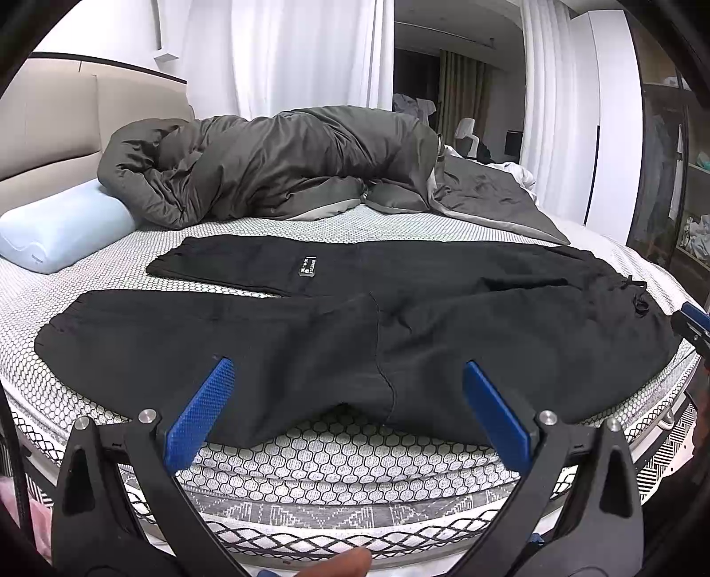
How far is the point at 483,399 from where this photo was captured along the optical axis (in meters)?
0.086

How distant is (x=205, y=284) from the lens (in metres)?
0.363

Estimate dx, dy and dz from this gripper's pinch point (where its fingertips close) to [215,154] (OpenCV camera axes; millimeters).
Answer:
(-360, -384, 489)

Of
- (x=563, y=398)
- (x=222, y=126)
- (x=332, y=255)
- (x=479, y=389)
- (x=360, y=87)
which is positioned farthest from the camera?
(x=360, y=87)

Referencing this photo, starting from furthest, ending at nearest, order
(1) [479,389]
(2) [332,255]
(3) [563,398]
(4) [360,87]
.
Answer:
(4) [360,87], (2) [332,255], (3) [563,398], (1) [479,389]

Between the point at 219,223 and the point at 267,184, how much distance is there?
0.168m

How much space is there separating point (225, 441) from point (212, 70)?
257.0 centimetres

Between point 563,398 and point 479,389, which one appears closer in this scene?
point 479,389

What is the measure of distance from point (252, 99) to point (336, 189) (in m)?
1.789

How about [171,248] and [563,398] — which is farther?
[171,248]

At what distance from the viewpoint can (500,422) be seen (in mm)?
72

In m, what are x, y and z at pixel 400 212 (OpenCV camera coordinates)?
(0.169, -0.231, 0.869)

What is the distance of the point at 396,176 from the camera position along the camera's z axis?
2.959 ft

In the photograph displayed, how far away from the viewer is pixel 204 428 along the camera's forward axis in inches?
2.92

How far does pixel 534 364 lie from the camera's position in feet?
0.732

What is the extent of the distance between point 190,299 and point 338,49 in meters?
2.295

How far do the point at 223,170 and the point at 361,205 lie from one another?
47.7 cm

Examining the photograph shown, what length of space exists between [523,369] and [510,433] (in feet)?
0.666

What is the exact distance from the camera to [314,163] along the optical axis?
768 mm

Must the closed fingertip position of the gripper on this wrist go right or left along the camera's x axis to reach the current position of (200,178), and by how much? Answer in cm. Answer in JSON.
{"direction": "left", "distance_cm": 39.6}

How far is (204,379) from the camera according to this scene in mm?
84

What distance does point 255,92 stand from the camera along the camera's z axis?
180.0 cm

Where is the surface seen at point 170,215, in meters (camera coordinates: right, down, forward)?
(-0.484, -0.182, 0.611)

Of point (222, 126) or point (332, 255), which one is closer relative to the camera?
point (332, 255)

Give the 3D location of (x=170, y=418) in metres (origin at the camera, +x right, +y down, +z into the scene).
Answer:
(-0.053, 0.040, 0.061)

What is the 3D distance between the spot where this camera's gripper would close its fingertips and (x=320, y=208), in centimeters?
69.0

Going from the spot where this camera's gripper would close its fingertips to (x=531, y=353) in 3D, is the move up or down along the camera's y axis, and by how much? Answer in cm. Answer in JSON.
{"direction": "down", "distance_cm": 4.0}
